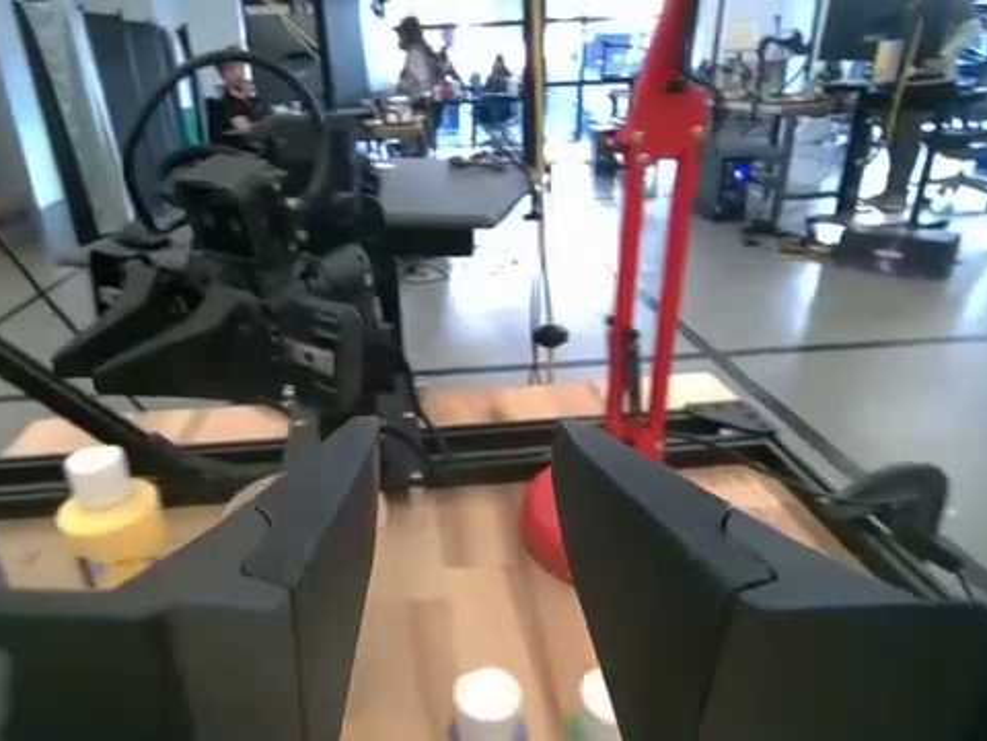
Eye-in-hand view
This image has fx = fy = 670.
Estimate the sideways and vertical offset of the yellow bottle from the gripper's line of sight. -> left 16.0 centimeters, down 12.8 centimeters
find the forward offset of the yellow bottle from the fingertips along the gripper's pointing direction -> 18.5 centimeters
